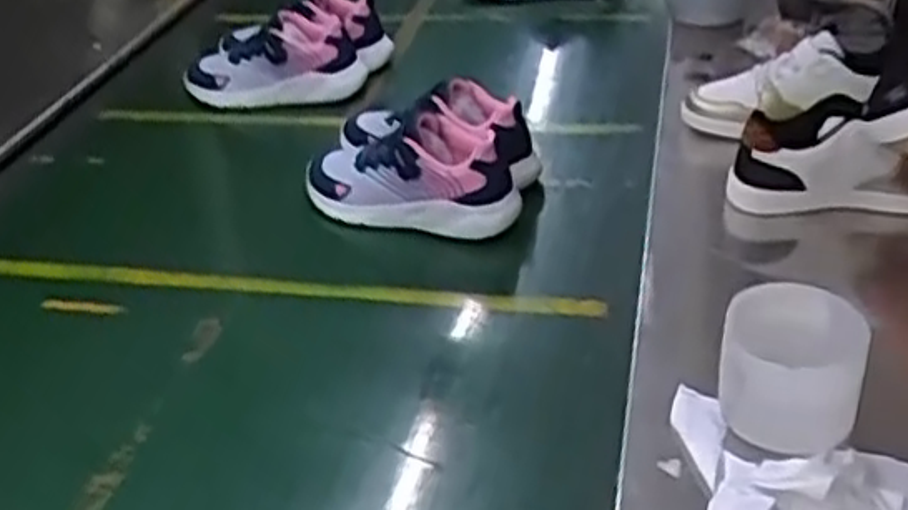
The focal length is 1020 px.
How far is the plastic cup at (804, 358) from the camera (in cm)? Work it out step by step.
Endpoints: (792, 282), (792, 455)
Actual span ≈ 12.6 cm
Span in the image = 455 - 282 = 173 px
Depth = focal length · actual span / span in the image = 1020 · 12.6 / 173 = 74.3 cm
